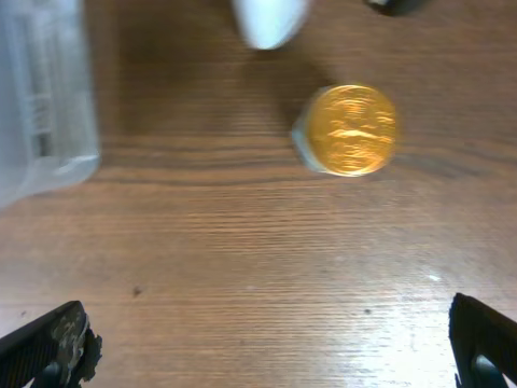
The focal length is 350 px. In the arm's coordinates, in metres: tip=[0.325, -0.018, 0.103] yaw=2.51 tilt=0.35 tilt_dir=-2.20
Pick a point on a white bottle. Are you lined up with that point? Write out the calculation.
White bottle: at (270, 17)
Spot straight below the gripper: (255, 236)
Offset right in the picture ≈ 0.007 m
Offset up in the picture ≈ 0.104 m
Picture right, in the arm's axes = (cos(yaw), sin(yaw)) = (cos(2.51), sin(2.51)) = (-0.807, 0.590)
Picture up, in the arm's axes = (-sin(yaw), cos(yaw)) = (-0.590, -0.807)
Move = offset right × picture right + offset up × picture up = 0.007 × (-0.807, 0.590) + 0.104 × (-0.590, -0.807) = (-0.067, -0.080) m
Target = tip + move = (0.325, -0.018) + (-0.067, -0.080) = (0.258, -0.098) m
Distance to move = √((-0.067)² + (-0.080)²) = 0.104 m
Lined up (within 0.02 m)? 0.104 ≥ 0.02, so no
